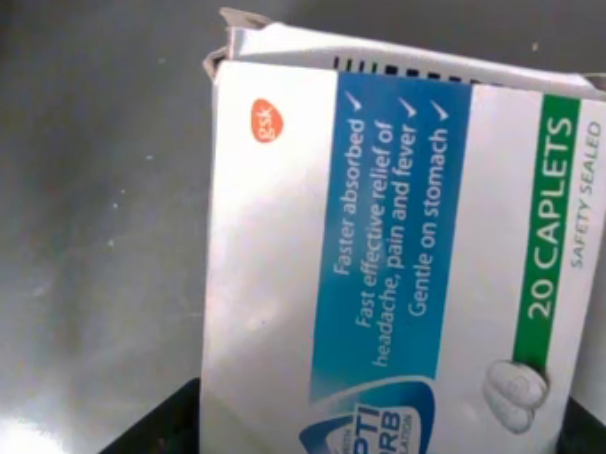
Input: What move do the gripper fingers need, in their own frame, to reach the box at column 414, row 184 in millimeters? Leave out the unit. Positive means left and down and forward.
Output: -8, -43, -5
